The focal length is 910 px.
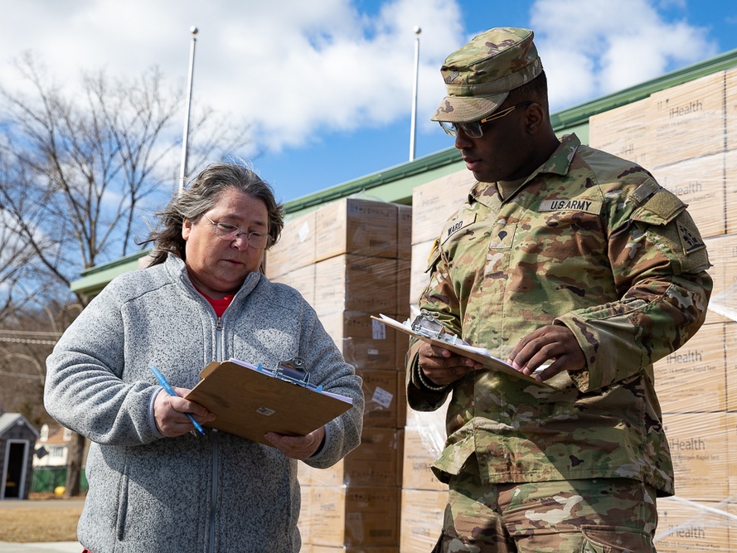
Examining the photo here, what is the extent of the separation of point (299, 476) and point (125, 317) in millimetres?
3292

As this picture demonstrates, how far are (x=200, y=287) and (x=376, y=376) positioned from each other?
2.89 m

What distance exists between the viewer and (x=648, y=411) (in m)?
2.13

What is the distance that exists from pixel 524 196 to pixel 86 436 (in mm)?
1306

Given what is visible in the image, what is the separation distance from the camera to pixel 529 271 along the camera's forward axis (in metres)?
2.17

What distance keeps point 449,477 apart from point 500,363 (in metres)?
0.50

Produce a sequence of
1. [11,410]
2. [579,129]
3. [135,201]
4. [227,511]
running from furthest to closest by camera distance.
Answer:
[11,410] → [135,201] → [579,129] → [227,511]

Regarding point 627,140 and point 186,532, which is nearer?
point 186,532

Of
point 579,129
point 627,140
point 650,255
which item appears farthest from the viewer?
point 579,129

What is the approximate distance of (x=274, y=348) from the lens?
2.58 meters

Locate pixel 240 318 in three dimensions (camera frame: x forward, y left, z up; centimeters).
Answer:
(261, 37, -12)

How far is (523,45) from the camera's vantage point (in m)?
2.26

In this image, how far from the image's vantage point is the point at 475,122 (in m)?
2.23

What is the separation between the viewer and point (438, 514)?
14.6 feet

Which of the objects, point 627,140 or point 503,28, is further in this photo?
point 627,140

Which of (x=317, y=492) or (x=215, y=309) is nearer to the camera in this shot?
(x=215, y=309)

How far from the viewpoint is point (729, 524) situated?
129 inches

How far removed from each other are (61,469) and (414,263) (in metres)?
33.9

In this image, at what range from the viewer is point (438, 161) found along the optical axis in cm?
791

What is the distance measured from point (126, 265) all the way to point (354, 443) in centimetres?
1224

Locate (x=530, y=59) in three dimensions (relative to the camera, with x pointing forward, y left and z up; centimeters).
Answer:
(228, -40, 54)

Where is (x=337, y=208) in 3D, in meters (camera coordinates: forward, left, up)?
(5.51, 0.19, 0.41)

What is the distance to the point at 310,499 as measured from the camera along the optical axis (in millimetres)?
5458
